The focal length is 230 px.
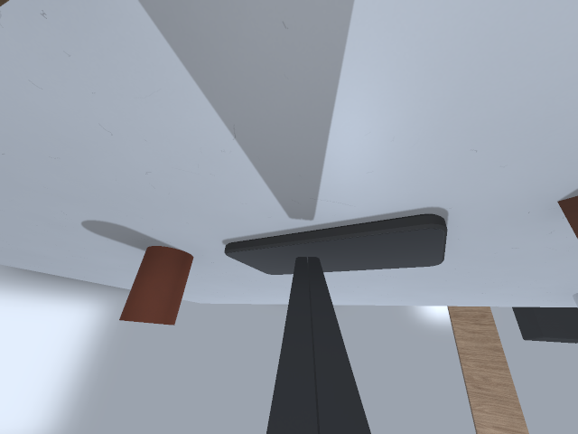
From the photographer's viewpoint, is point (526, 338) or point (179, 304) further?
point (526, 338)

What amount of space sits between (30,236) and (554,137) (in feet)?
1.131

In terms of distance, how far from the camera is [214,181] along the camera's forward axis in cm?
10.6

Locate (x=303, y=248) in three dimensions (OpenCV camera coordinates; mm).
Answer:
(10, 21, 152)

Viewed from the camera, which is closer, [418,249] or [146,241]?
[418,249]

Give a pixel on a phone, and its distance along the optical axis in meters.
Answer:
(350,246), 0.143 meters

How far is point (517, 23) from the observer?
47 mm

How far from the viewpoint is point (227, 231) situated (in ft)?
0.518

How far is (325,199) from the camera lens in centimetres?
11.2

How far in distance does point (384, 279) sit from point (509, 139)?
0.194m

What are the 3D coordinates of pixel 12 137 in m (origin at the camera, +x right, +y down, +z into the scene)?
(-0.110, -0.031, 0.091)

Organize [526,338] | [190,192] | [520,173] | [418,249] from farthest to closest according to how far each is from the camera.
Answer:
[526,338] → [418,249] → [190,192] → [520,173]

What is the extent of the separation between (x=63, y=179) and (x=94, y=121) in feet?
0.195

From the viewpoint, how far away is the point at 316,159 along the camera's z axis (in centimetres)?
8.8

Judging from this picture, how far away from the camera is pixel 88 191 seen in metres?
0.124

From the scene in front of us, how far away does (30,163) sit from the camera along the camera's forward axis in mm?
105

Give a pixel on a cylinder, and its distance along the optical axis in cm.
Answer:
(158, 287), 18.6 cm

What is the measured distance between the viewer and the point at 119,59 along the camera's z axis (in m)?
0.060

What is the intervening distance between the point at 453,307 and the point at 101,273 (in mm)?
2174
